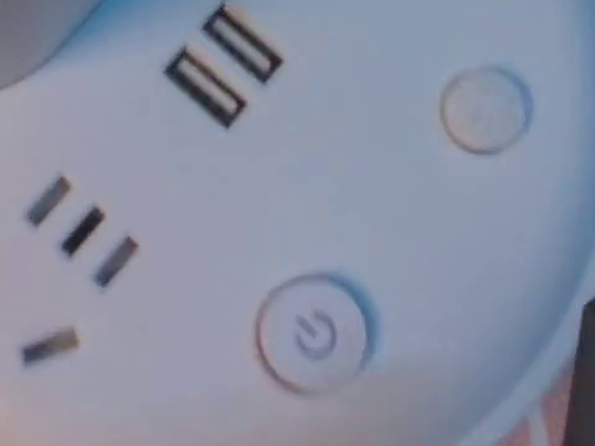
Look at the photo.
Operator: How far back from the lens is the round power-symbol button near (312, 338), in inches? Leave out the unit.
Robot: 6
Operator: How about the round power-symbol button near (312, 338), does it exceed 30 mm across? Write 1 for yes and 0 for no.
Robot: 0
